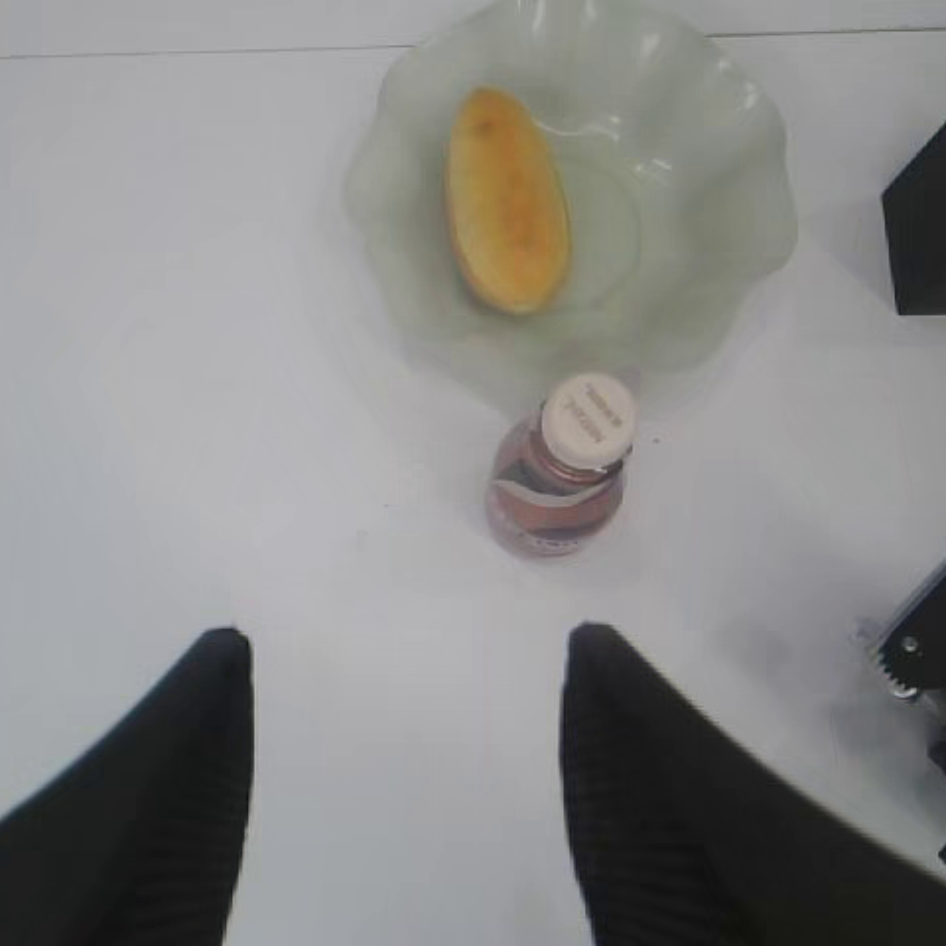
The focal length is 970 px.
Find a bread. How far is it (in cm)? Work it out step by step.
Pixel: (509, 211)
Edge pixels: (494, 89), (518, 313)
Apparent size = sqrt((518 - 494)**2 + (313 - 89)**2) = 225 px
Actual size ~ 11.5 cm
Distance = focal length * actual size / apparent size = 970 * 11.5 / 225 = 49.6 cm
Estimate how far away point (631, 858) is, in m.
0.09
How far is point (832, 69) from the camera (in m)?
0.55
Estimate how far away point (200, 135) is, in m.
0.56
